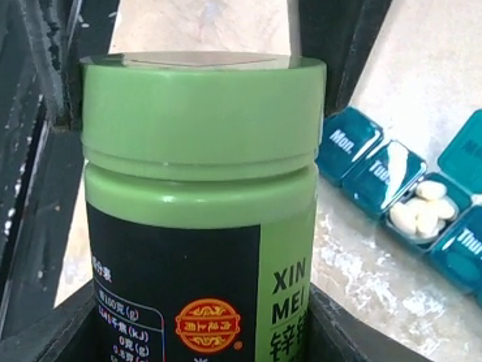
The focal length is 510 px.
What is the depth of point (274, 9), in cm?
34.1
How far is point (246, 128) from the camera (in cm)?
8.4
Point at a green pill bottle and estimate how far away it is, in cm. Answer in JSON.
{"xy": [202, 141], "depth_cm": 8.4}
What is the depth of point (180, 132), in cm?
8.4
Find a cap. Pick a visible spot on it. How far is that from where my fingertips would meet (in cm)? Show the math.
Where the fingertips would meet: pixel (203, 289), depth ≈ 14.9 cm
Cap: pixel (181, 116), depth ≈ 8.3 cm
Forward = object depth - fingertip depth = 8.3 - 14.9 = -6.6 cm
Right of the fingertips ≈ -0.3 cm
Down from the fingertips ≈ -3.6 cm
Total distance = sqrt(forward^2 + right^2 + down^2) = sqrt((-6.6)^2 + (-0.3)^2 + (-3.6)^2) = 7.5 cm
